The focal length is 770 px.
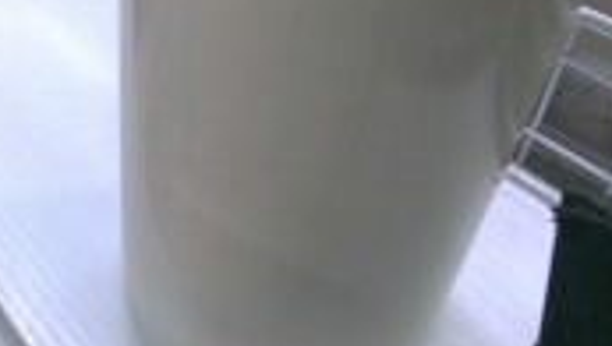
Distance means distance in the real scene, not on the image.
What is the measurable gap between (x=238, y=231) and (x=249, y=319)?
21 mm

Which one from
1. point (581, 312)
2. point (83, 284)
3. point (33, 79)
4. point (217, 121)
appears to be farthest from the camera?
point (33, 79)

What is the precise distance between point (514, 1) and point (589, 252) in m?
0.041

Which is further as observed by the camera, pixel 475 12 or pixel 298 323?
pixel 298 323

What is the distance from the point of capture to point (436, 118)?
0.125m

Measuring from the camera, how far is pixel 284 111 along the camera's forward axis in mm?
121

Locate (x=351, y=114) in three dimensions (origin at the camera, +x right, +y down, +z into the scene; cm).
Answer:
(0.6, -0.9, 12.1)

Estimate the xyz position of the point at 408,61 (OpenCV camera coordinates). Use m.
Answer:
(0.014, -0.016, 0.116)

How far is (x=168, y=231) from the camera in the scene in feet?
0.476

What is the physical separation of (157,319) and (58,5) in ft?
0.531

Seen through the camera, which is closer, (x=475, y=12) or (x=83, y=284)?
(x=475, y=12)

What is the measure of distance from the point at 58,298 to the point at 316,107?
0.087 meters

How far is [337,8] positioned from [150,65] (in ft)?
0.121

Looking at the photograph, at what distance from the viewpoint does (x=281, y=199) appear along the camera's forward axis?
0.427 feet

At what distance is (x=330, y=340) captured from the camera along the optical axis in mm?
151

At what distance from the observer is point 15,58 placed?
24.7 cm

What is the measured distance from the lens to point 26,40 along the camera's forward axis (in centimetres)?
25.7

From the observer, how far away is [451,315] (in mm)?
189

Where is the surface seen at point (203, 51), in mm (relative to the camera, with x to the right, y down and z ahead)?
(-16, -19, 120)

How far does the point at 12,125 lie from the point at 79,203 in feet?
0.137

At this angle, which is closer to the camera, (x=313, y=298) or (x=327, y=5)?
(x=327, y=5)

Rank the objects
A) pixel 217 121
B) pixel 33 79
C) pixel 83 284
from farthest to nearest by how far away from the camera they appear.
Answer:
1. pixel 33 79
2. pixel 83 284
3. pixel 217 121

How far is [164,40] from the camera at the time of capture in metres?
0.125
